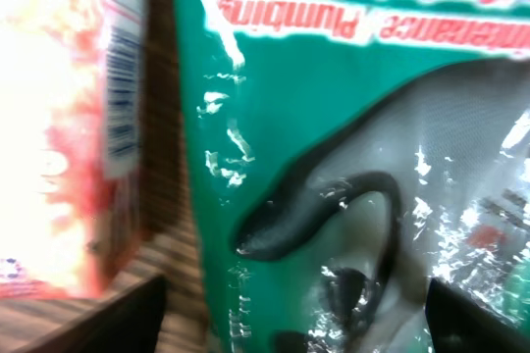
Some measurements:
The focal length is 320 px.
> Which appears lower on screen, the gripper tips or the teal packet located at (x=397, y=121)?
In the photo, the gripper tips appear lower than the teal packet located at (x=397, y=121).
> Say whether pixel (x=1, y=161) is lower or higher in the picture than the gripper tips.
In the picture, pixel (x=1, y=161) appears higher than the gripper tips.
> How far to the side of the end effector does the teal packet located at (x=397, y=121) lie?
Best guess: 2.9 cm right.
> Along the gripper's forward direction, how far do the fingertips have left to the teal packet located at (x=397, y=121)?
1.4 cm in the pointing direction.
